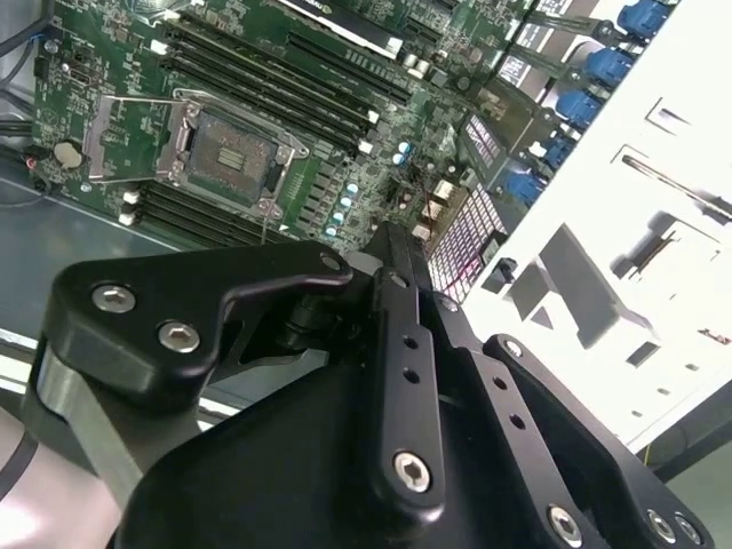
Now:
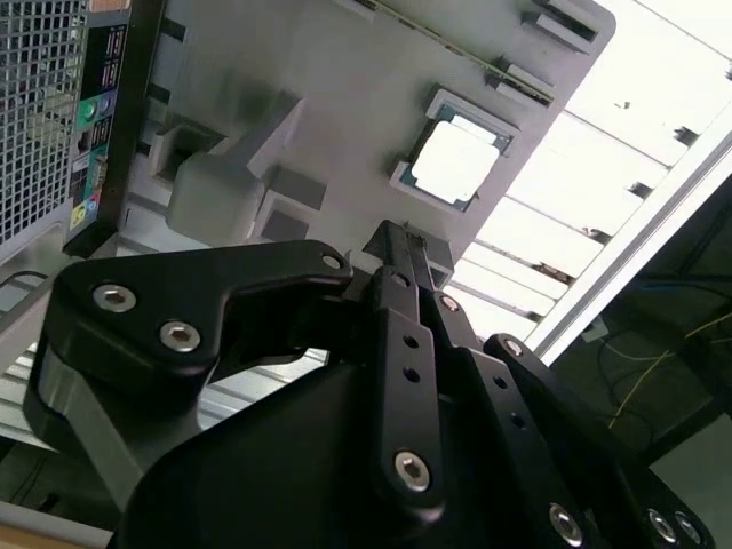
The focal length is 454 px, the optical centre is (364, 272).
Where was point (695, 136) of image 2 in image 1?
out of view
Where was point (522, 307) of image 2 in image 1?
[686, 361]
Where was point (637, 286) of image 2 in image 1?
hidden
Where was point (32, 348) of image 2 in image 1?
hidden
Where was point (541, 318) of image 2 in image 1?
[699, 369]
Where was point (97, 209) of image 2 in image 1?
hidden
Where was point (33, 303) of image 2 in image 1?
hidden
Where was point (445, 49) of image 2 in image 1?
[679, 193]
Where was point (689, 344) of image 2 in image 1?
hidden
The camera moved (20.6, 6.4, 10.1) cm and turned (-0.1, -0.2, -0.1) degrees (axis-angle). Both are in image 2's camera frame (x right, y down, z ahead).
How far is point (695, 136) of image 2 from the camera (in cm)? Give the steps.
In image 1: out of view, so can't triangulate
Estimated depth ≈ 28.2 cm
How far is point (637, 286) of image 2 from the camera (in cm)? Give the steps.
In image 1: hidden, so can't triangulate
Estimated depth ≈ 119.7 cm
